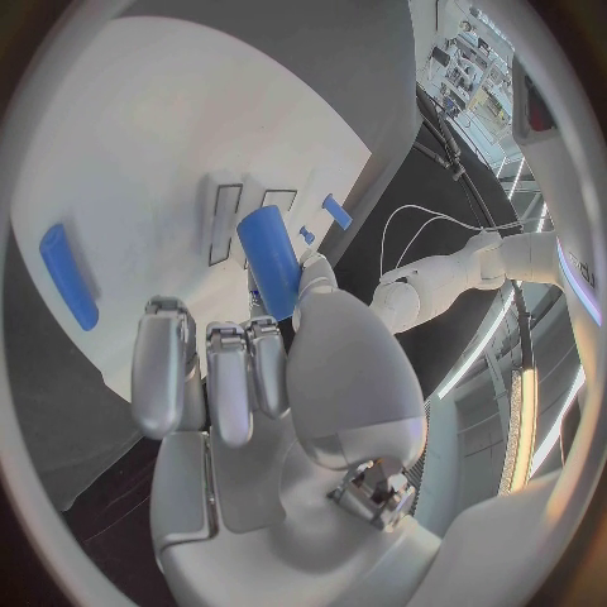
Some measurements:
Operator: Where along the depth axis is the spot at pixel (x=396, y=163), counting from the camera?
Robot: 405 millimeters
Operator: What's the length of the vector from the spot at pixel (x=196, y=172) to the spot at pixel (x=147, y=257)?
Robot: 52 millimeters
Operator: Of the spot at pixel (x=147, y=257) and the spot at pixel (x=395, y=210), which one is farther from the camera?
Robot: the spot at pixel (x=395, y=210)
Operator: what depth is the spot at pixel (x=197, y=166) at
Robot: 74 millimeters
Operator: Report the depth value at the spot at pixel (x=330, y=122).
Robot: 123 millimeters
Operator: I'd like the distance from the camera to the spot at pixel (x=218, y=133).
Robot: 70 millimeters
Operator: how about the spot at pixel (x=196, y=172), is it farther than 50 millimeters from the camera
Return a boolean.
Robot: true
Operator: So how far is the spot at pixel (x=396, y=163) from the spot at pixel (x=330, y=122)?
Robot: 446 millimeters
